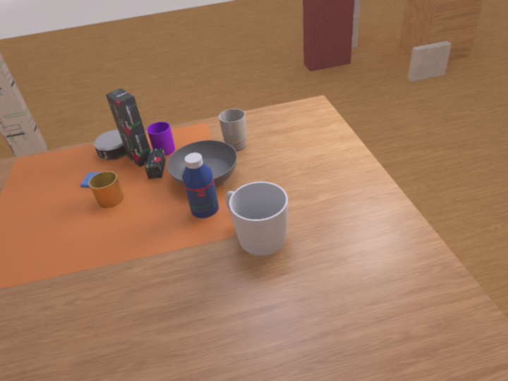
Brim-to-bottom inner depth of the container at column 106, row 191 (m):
0.045
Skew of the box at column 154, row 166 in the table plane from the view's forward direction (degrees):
2
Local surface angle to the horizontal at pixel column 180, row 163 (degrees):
58
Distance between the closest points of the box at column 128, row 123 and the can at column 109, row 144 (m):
0.007
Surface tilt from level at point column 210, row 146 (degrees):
69
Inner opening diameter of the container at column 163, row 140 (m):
0.049
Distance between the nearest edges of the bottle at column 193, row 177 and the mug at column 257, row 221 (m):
0.035
